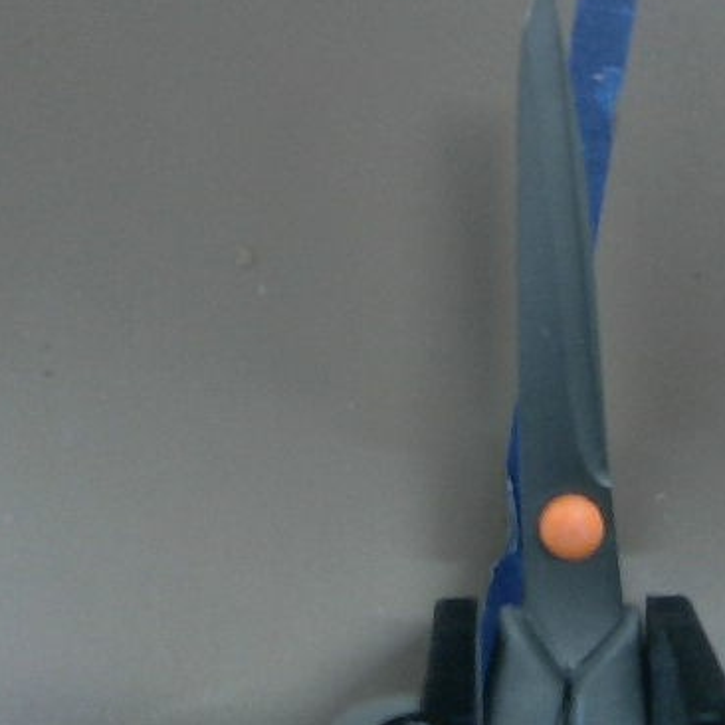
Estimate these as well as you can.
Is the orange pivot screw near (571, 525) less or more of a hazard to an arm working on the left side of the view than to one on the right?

less

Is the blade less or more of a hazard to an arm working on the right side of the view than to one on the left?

more

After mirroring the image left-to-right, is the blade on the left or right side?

left

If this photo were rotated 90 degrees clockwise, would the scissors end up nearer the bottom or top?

bottom

